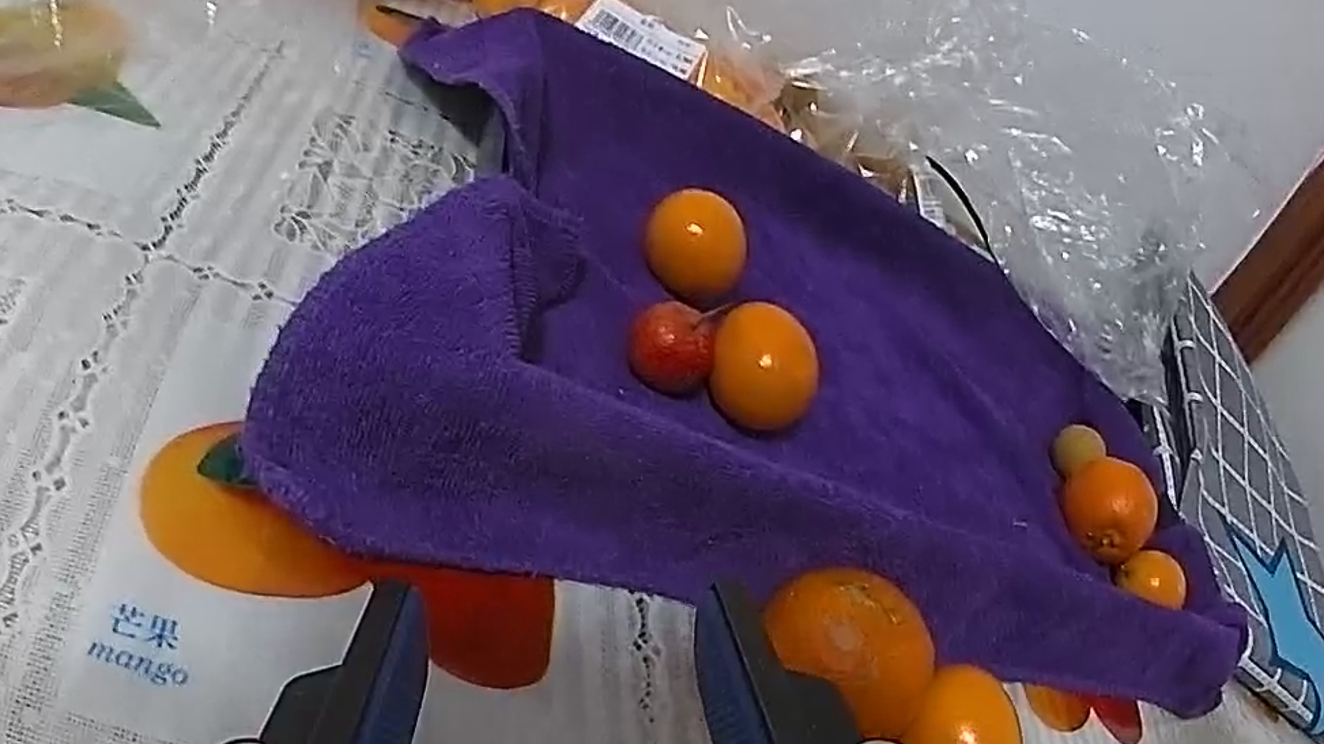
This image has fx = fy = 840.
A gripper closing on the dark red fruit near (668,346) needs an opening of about 2.2 centimeters.
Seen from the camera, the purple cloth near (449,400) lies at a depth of 14.9 centimeters.
